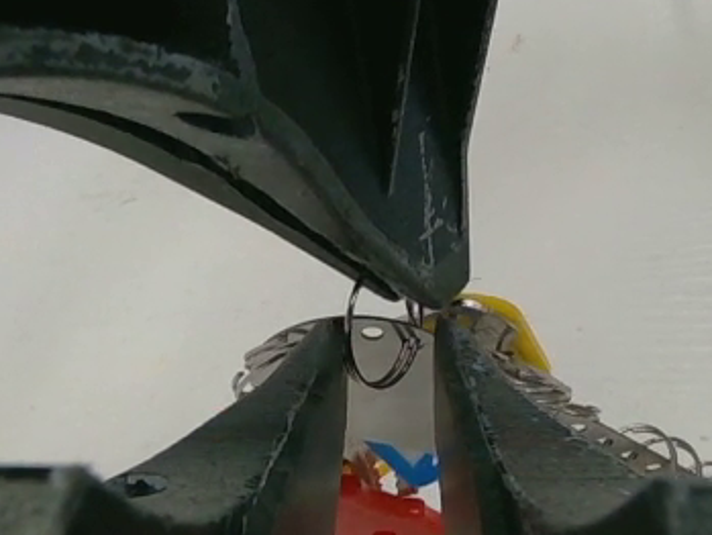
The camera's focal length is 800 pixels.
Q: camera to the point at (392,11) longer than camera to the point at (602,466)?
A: yes
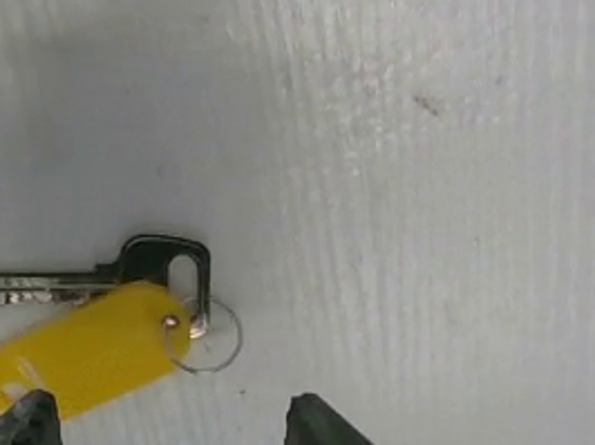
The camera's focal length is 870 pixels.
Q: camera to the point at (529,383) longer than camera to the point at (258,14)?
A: yes
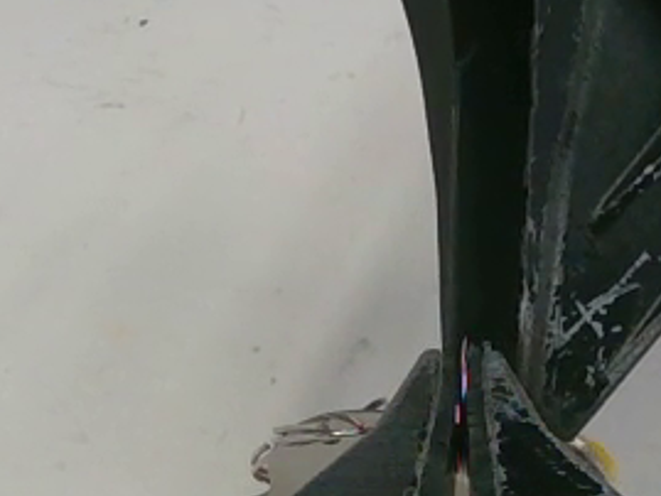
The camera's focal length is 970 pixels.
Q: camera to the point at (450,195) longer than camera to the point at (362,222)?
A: no
